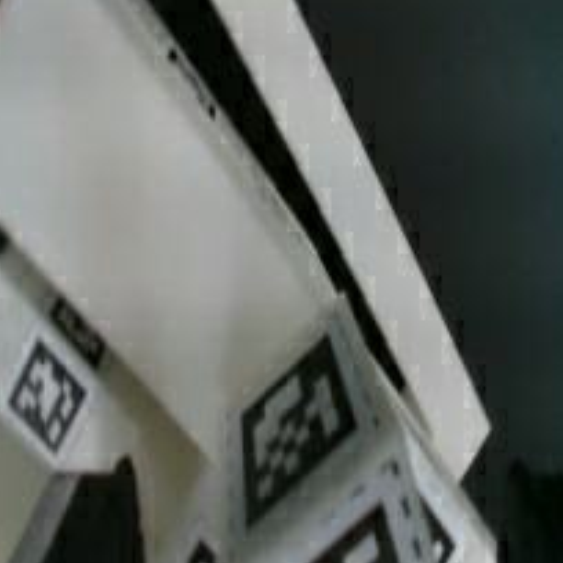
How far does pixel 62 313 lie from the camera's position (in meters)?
0.154

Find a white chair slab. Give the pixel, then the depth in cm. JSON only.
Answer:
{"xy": [172, 271], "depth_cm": 8.5}

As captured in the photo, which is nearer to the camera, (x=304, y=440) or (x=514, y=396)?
(x=304, y=440)

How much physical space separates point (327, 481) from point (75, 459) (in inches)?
4.76

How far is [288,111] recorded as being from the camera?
0.494 feet

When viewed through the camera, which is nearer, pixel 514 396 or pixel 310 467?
pixel 310 467

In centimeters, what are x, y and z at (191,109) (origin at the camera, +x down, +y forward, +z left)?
(-1.9, 8.3, 1.7)

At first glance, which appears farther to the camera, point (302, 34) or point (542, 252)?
point (542, 252)

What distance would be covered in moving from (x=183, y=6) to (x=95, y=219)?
10.4 cm

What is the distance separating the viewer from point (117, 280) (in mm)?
83

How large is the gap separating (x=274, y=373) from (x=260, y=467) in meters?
0.015

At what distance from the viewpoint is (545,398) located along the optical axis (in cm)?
22.5

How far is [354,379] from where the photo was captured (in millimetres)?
75

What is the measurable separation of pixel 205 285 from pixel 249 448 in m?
0.020

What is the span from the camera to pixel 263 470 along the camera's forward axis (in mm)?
75

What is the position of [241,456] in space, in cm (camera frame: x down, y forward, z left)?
(1.8, 8.0, 0.7)

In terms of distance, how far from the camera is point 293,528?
65 mm

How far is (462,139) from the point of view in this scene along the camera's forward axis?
195 mm
